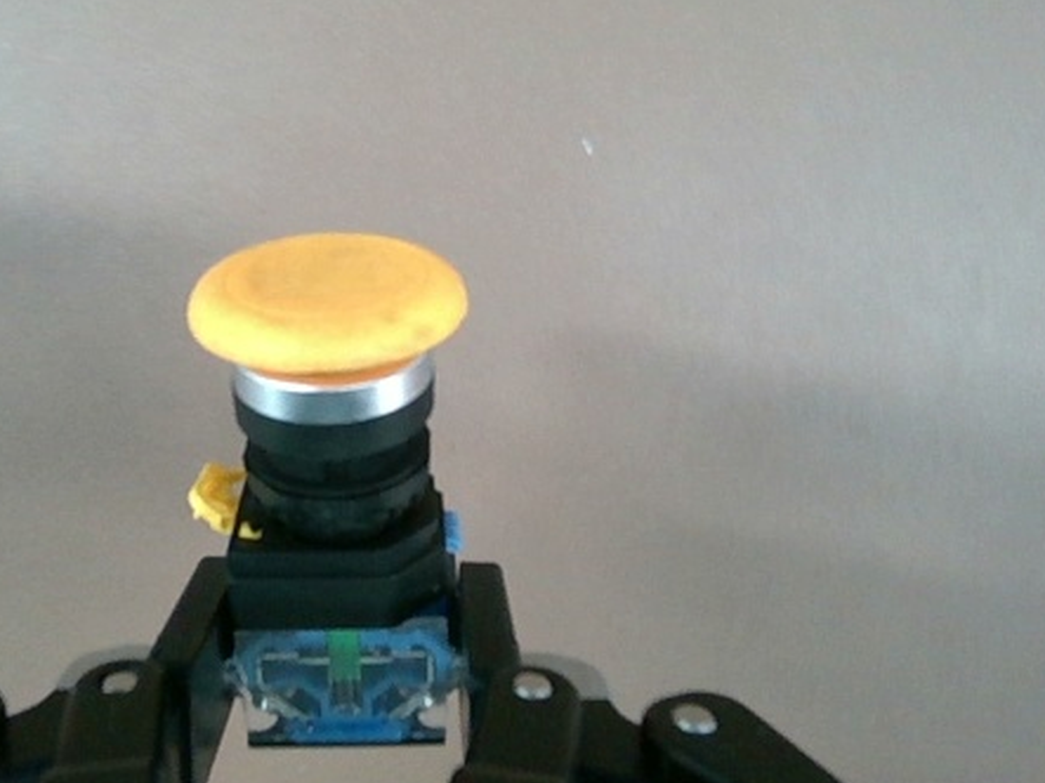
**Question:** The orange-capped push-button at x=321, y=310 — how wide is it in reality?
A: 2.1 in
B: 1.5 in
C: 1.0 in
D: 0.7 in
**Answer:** B

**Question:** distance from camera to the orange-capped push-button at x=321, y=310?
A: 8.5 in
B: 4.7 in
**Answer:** B

